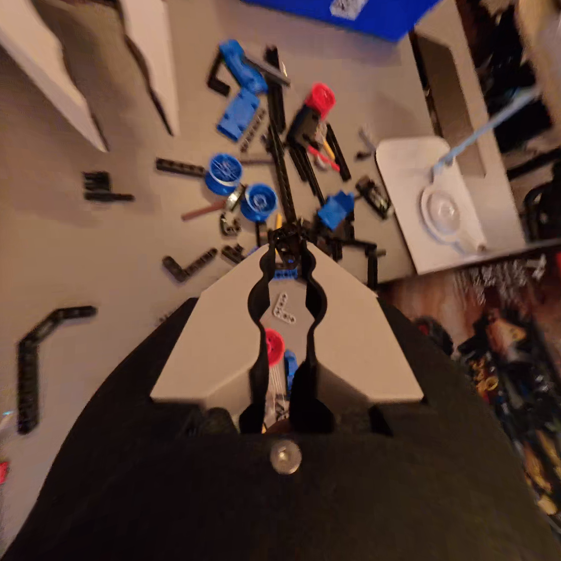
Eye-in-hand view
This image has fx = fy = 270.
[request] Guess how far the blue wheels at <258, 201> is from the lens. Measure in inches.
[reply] 9.8 in
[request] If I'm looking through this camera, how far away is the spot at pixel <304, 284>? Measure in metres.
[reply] 0.265 m
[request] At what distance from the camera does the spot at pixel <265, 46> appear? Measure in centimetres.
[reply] 29.3 cm
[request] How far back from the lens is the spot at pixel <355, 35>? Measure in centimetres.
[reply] 35.9 cm
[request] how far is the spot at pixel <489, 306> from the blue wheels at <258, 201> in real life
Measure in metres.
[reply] 0.207 m
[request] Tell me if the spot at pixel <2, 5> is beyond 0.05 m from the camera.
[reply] yes
